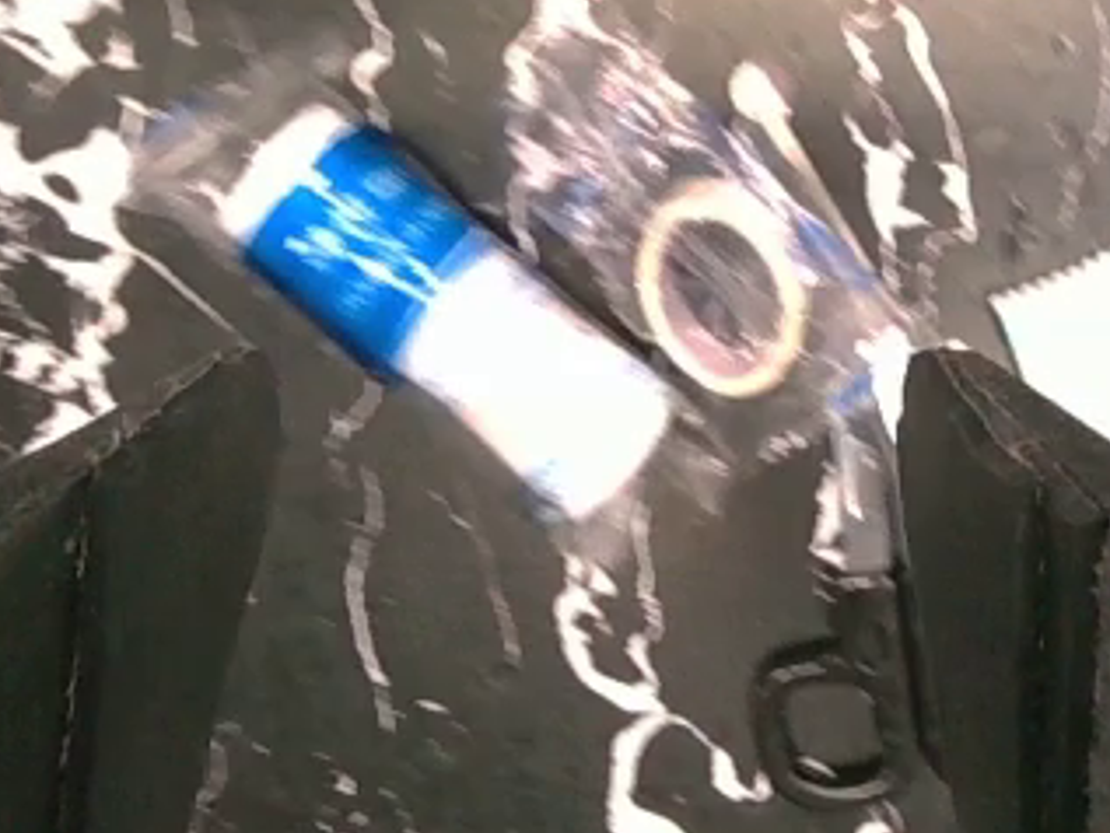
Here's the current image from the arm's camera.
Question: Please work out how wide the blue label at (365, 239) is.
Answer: Best guess: 2.9 centimetres.

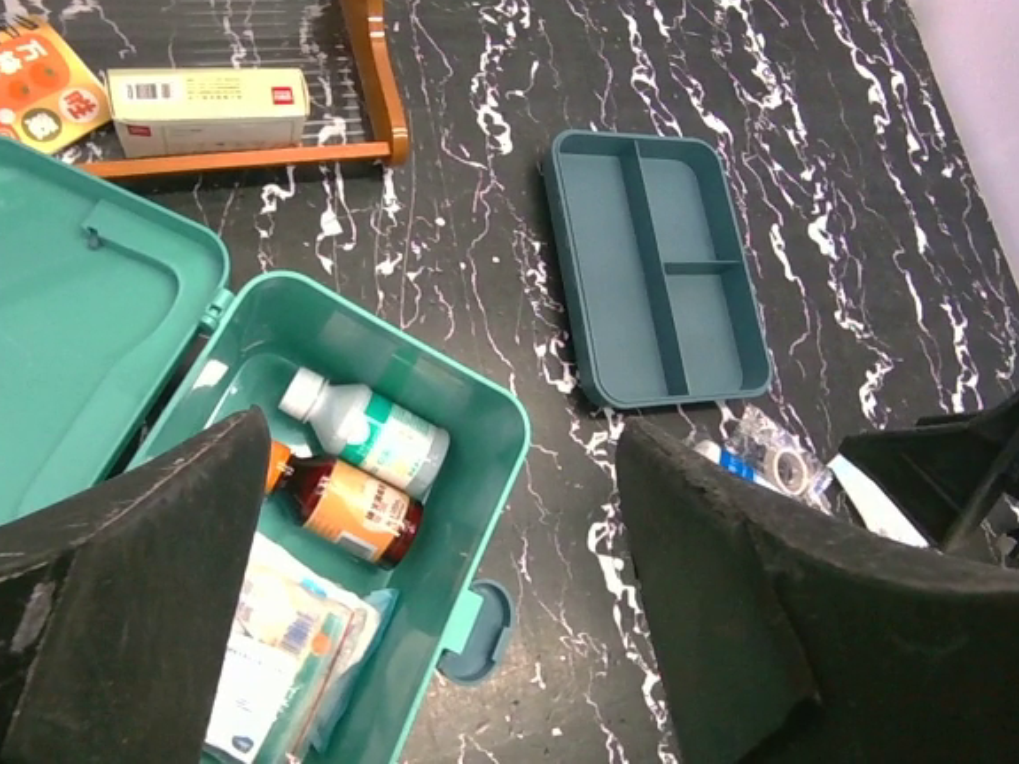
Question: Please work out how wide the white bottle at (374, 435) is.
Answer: Best guess: 4.2 centimetres.

